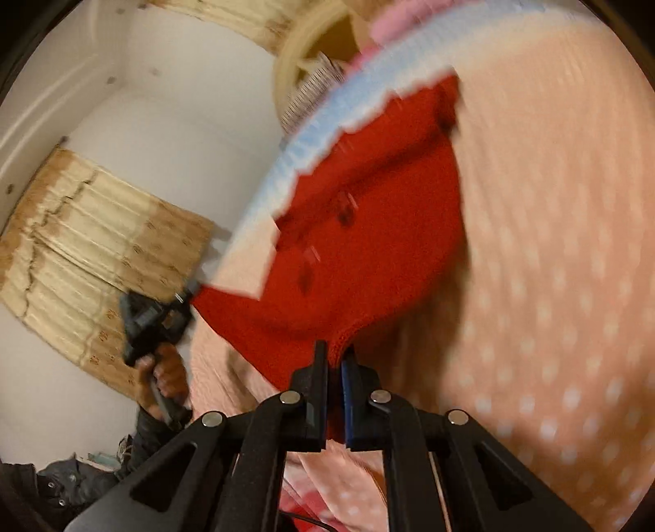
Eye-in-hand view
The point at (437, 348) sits 14.1 cm from the camera.
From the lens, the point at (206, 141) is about 198.5 cm away.
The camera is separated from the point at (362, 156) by 31.5 cm.
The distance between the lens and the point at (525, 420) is 8.0 cm.
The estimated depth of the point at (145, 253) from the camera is 150.0 cm.
